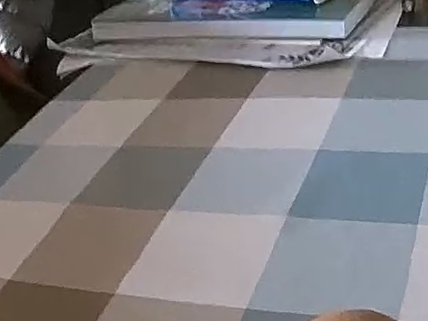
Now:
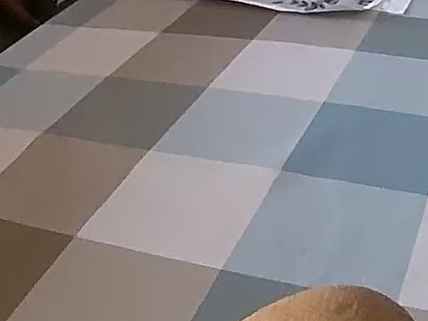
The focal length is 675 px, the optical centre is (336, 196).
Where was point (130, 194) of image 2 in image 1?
[157, 251]
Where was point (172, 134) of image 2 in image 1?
[187, 194]
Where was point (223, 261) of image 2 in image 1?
[246, 301]
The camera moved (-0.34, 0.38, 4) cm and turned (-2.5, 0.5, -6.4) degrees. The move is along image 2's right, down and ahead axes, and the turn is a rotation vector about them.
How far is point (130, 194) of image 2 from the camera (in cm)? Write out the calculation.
Same point in image 1: (157, 251)
Lens distortion: too large to triangulate
Depth by eye ≈ 27.4 cm
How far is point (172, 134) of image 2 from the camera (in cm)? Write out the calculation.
Same point in image 1: (187, 194)
Lens distortion: small
Without the rotation = (187, 194) rotated by (2.5, -0.5, 6.4) degrees = (183, 148)
Parallax in y = 148 − 134 = 14 px
Pixels from centre = 148 − 196 = -48 px
Depth = (focal length × move down − pixels from centre × move ahead) ÷ parallax = (675 × 0.38 − (-48) × 4) ÷ 14 = (256.5 − (-192)) ÷ 14 = 448.5 ÷ 14 = 32.0 cm
